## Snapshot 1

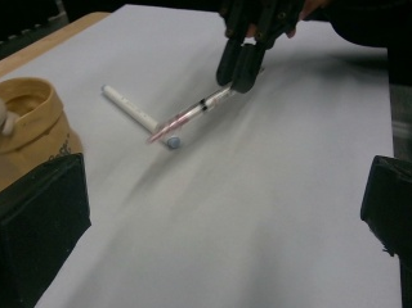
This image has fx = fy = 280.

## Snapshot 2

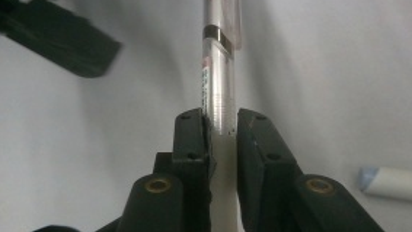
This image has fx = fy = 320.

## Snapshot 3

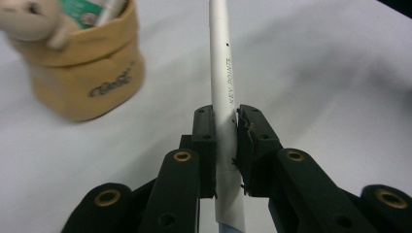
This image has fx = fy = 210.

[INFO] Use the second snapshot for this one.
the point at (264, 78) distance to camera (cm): 17
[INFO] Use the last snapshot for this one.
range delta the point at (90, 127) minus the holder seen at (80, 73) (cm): 4
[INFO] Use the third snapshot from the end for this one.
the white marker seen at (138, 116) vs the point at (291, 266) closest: point at (291, 266)
